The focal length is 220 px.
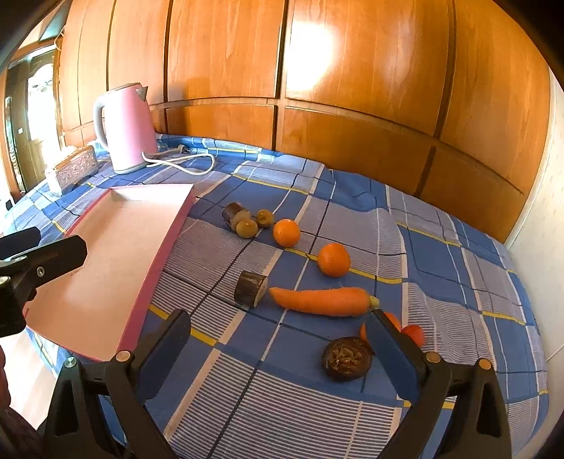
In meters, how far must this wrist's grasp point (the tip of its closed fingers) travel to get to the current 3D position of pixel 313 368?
0.083

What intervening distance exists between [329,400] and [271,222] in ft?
0.778

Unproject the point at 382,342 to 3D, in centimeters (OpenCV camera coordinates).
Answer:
(4.9, 4.5, 8.6)

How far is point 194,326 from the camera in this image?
7.19 inches

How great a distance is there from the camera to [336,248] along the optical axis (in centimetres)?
24.7

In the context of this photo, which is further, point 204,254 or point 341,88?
point 341,88

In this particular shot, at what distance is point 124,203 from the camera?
324 mm

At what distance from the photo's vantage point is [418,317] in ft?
0.660

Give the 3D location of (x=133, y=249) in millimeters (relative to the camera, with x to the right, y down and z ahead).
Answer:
(-194, 4, 245)

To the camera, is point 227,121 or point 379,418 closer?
point 379,418

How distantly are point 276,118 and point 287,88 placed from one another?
0.291 feet

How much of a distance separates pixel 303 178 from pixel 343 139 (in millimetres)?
160

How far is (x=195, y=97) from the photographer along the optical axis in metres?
0.483

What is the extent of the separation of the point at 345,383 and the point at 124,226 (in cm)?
35.8

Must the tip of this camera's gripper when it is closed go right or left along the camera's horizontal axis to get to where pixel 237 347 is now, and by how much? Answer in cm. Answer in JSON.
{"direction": "left", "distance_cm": 3.6}

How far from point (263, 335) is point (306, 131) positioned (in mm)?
466

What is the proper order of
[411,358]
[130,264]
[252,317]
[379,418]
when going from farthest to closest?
[130,264] → [252,317] → [379,418] → [411,358]

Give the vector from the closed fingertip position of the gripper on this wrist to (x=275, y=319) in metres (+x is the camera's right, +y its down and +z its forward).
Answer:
(-0.003, 0.034, 0.072)

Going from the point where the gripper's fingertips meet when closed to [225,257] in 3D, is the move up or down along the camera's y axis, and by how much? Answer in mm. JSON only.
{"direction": "up", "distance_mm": 23}

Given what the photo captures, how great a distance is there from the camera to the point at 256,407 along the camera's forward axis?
134 mm

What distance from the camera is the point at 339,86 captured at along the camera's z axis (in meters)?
0.373

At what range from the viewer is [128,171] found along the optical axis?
44.9 centimetres

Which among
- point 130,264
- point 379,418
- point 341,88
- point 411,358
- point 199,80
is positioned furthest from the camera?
point 199,80

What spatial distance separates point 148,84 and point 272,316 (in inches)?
31.28

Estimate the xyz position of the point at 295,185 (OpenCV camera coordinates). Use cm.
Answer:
(3.5, -11.9, 41.2)

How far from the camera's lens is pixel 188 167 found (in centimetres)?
46.2

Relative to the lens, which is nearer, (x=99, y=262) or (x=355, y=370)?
(x=355, y=370)
